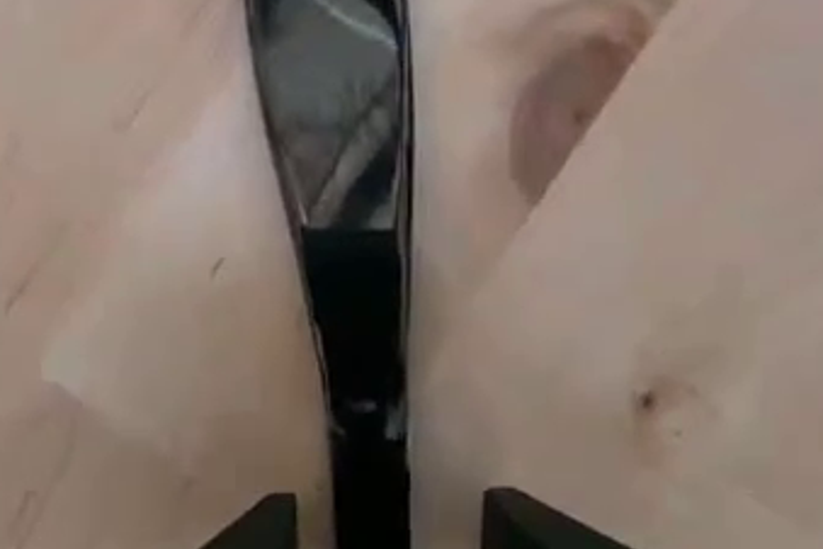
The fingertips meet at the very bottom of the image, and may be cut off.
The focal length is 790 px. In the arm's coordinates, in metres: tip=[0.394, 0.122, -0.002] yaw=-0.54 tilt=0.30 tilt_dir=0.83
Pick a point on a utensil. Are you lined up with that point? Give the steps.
Utensil: pixel (350, 334)
Going straight down, the gripper lands at: (392, 528)
Offset right in the image ≈ -0.007 m
Offset up in the image ≈ 0.027 m
Image right, in the arm's axes = (cos(yaw), sin(yaw)) = (cos(-0.54), sin(-0.54)) = (0.858, -0.514)
Image up, in the arm's axes = (-sin(yaw), cos(yaw)) = (0.514, 0.858)
Move = offset right · image right + offset up · image up = -0.007 · (0.858, -0.514) + 0.027 · (0.514, 0.858) = (0.008, 0.027) m
New position = tip + move = (0.394, 0.122) + (0.008, 0.027) = (0.402, 0.149) m
Length of the move = √(0.008² + 0.027²) = 0.028 m
Lined up (within 0.02 m)? 0.028 ≥ 0.02, so no
